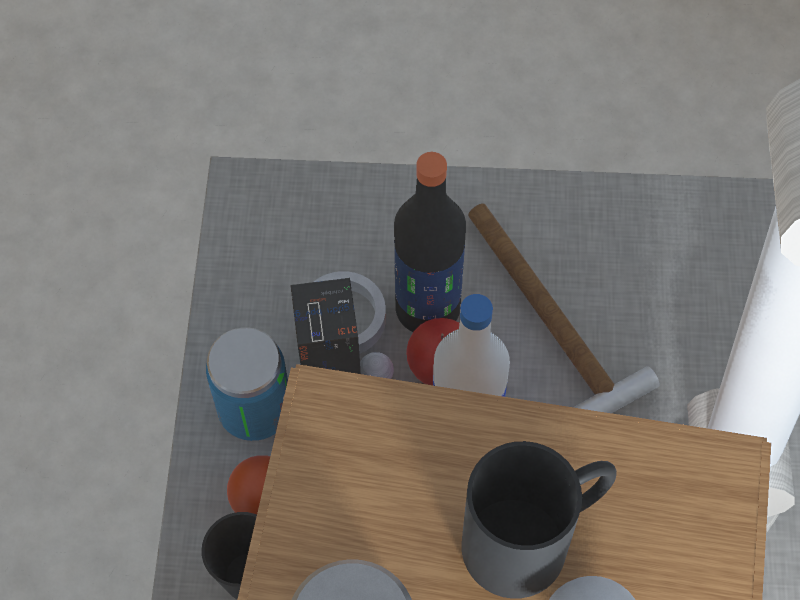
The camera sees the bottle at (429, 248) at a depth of 4.9 ft.
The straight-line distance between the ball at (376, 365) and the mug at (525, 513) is 2.0 ft.
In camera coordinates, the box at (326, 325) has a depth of 4.8 ft.
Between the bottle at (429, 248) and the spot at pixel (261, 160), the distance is 1.2 ft.
